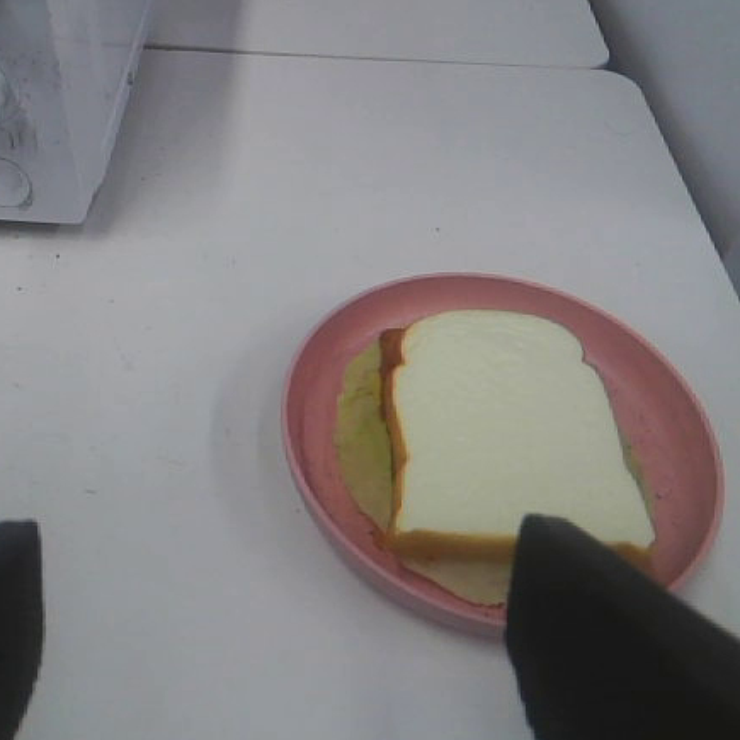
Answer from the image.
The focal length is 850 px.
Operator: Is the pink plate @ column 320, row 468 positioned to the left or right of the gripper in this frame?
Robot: right
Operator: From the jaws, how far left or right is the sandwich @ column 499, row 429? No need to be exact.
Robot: 11 centimetres right
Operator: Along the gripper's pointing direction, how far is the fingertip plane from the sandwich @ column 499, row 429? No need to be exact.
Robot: 24 centimetres
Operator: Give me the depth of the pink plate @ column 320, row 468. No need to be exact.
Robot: 41 centimetres
